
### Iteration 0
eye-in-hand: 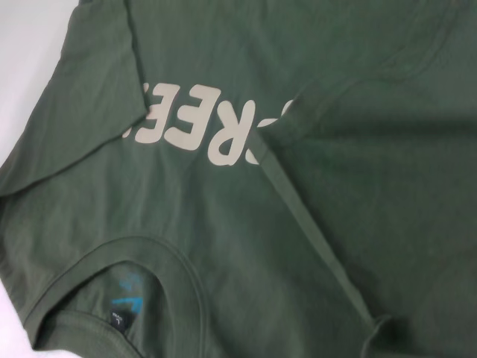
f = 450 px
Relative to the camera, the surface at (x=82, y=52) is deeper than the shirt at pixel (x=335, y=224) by 23.2 cm.
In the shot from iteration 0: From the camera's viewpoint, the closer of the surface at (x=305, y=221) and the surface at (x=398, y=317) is the surface at (x=398, y=317).

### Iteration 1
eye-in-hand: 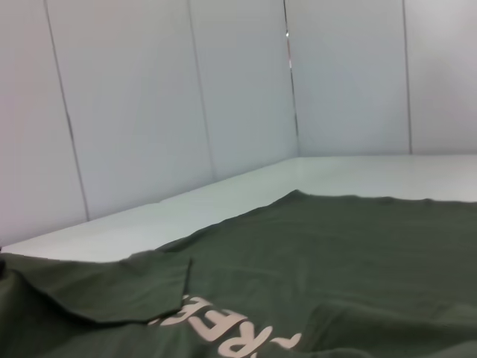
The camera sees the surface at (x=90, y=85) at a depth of 99.7 cm.
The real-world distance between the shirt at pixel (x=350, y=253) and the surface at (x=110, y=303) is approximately 30.1 cm.

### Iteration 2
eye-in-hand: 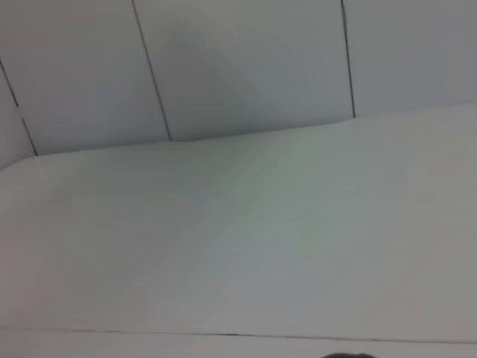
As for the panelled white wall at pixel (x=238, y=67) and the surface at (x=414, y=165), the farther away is the panelled white wall at pixel (x=238, y=67).
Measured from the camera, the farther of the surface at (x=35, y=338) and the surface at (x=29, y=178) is the surface at (x=29, y=178).
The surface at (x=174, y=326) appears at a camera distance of 39.6 cm.
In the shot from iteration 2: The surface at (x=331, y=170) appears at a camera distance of 66.0 cm.
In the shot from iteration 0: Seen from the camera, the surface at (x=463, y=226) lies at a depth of 21.9 cm.
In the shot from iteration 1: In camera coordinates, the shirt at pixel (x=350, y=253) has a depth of 58.3 cm.
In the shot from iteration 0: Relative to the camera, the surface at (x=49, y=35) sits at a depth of 55.8 cm.
